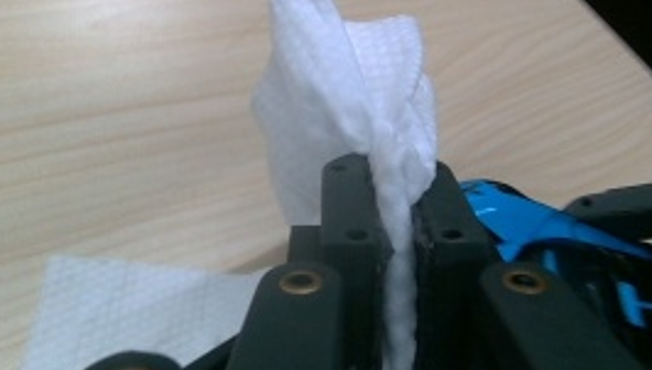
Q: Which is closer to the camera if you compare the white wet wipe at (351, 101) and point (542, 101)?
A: The white wet wipe at (351, 101), it seems.
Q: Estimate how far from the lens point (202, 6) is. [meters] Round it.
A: About 0.28 m from the camera.
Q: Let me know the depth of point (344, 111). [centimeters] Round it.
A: Roughly 10 cm.
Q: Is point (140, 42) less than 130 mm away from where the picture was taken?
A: no
